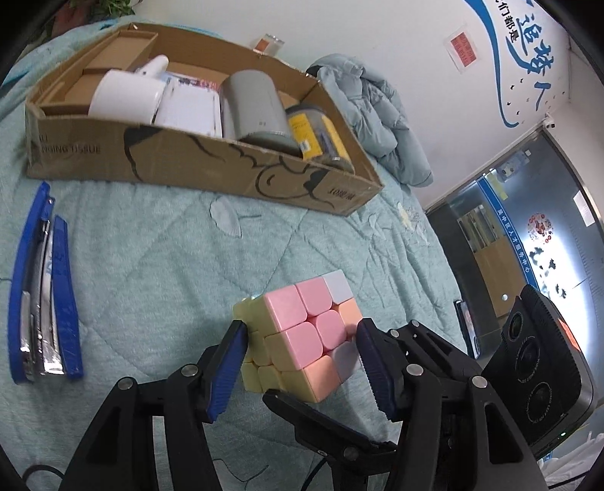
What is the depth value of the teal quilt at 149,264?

Roughly 16 cm from the viewpoint.

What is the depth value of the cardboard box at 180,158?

Roughly 18 cm from the viewpoint.

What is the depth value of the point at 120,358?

Roughly 11 cm from the viewpoint.

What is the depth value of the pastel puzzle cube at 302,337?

Roughly 11 cm from the viewpoint.

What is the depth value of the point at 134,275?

Roughly 15 cm from the viewpoint.

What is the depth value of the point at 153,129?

Roughly 14 cm from the viewpoint.

